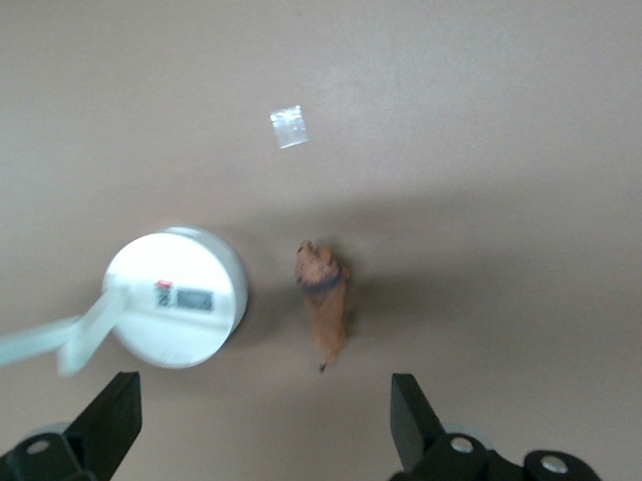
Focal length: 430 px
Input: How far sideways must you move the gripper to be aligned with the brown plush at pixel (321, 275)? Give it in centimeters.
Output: Maybe 2.8 cm to the right.
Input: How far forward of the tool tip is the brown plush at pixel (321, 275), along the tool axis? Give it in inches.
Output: Approximately 4.8 in.
